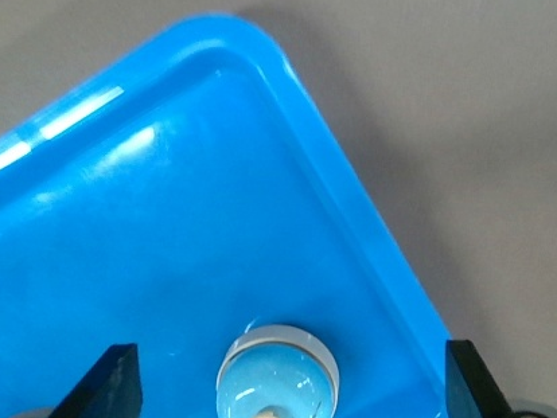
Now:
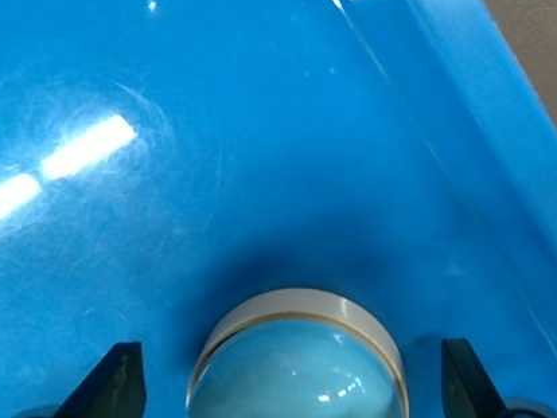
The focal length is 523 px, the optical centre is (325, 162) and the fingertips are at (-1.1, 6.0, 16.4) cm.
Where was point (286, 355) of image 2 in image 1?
[271, 363]
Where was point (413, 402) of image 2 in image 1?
[342, 391]
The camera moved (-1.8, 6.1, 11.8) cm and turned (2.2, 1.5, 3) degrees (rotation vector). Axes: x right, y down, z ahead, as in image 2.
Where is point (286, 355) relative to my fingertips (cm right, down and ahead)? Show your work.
In image 1: (271, 363)
Lens distortion: small
Corrected for the turn = (271, 363) rotated by (-2.2, -1.5, -3) degrees = (267, 390)
Shift in y = 390 − 355 = 35 px
Pixels from centre = 390 − 162 = 228 px
Depth = (focal length × move down − pixels from centre × move ahead) / shift = (523 × 6.1 − 228 × 11.8) / 35 = (3190.3 − 2690.4) / 35 = 499.9 / 35 = 14.3 cm
Right of the camera = (x − centre x) × depth / focal length = (286 − 325) × 14.3 / 523 = -1.1 cm
Down from the camera = (y − centre y) × depth / focal length = (355 − 162) × 14.3 / 523 = 5.3 cm
Offset = (right, down, depth) − fingertips = (-1.1, 5.3, 14.3) − (-1.1, 6.0, 16.4) = (0.0, -0.7, -2.1) cm
Would closing now pinch that exact spot? yes
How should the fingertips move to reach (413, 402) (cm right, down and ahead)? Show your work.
In image 1: (342, 391)
Lens distortion: small
Corrected for the turn = (342, 391) rotated by (-2.2, -1.5, -3) degrees = (341, 414)
Shift in x = 341 − 413 = -72 px
Pixels from centre = 341 − 325 = 16 px
Depth = (focal length × move right − pixels from centre × move ahead) / shift = (523 × (-1.8) − 16 × 11.8) / (-72) = (-941.4 − 188.8) / (-72) = -1130.2 / (-72) = 15.7 cm
Right of the camera = (x − centre x) × depth / focal length = (413 − 325) × 15.7 / 523 = 2.6 cm
Down from the camera = (y − centre y) × depth / focal length = (402 − 162) × 15.7 / 523 = 7.2 cm
Offset = (right, down, depth) − fingertips = (2.6, 7.2, 15.7) − (-1.1, 6.0, 16.4) = (3.7, 1.2, -0.7) cm
Would closing now pinch that exact spot? maybe
